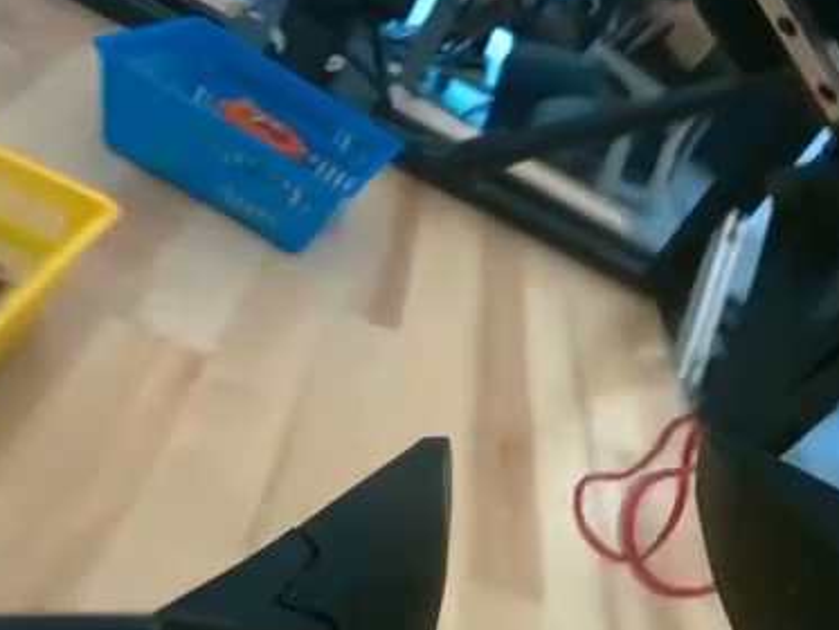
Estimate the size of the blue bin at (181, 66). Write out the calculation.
Actual size ≈ 14.8 cm
Opposite edges: (97, 46), (348, 197)
Apparent size = √((348 − 97)² + (197 − 46)²) = 293 px
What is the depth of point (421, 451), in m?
0.099
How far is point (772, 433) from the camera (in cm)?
19.1
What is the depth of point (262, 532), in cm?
28.2
